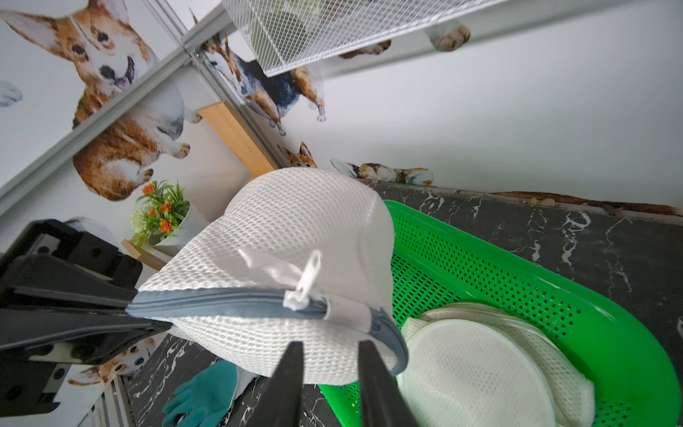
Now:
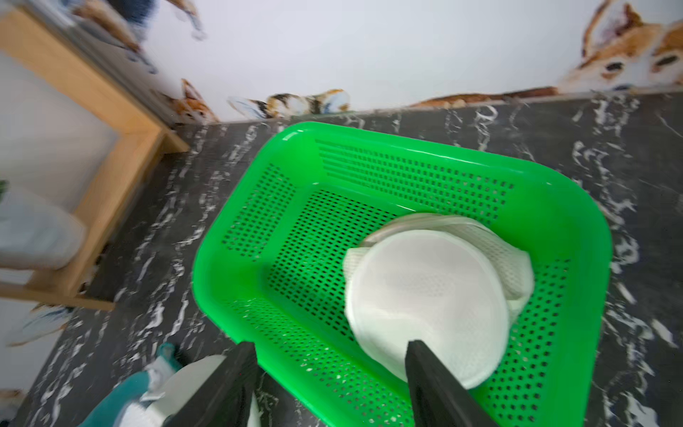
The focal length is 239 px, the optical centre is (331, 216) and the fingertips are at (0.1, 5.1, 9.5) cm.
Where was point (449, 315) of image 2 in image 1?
[493, 415]
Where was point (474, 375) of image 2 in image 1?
out of view
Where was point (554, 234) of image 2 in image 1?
[624, 376]
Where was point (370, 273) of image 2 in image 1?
[424, 346]
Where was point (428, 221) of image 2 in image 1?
[490, 315]
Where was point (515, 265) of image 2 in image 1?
[576, 392]
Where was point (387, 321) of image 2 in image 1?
[432, 397]
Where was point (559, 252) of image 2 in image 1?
[626, 396]
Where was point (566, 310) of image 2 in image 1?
out of view
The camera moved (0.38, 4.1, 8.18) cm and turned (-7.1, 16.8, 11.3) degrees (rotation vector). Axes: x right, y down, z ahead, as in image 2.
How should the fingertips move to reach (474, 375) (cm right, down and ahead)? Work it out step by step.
In image 1: out of view, so can't triangulate
Depth by eye ≈ 22.1 cm
Right of the camera ≈ 13.2 cm
Down from the camera ≈ 13.7 cm
Offset = (right, down, depth) − fingertips = (13.2, 13.7, 22.1) − (0.1, 5.1, 9.5) = (13.1, 8.6, 12.6) cm
Between the fingers? no
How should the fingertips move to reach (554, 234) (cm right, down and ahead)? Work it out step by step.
In image 1: (624, 376)
Lens distortion: small
Corrected for the turn = (624, 376) rotated by (7.1, -16.8, -11.3) degrees = (498, 268)
Shift in x = 498 − 554 = -56 px
Pixels from centre = 498 − 331 = 167 px
Depth = (focal length × move right − pixels from centre × move ahead) / shift = (239 × 0.38 − 167 × 8.18) / (-56) = (90.82 − 1366.06) / (-56) = -1275.24 / (-56) = 22.8 cm
Right of the camera = (x − centre x) × depth / focal length = (554 − 331) × 22.8 / 239 = 21.3 cm
Down from the camera = (y − centre y) × depth / focal length = (234 − 216) × 22.8 / 239 = 1.7 cm
Offset = (right, down, depth) − fingertips = (21.3, 1.7, 22.8) − (0.1, 5.1, 9.5) = (21.2, -3.4, 13.3) cm
Between the fingers? no
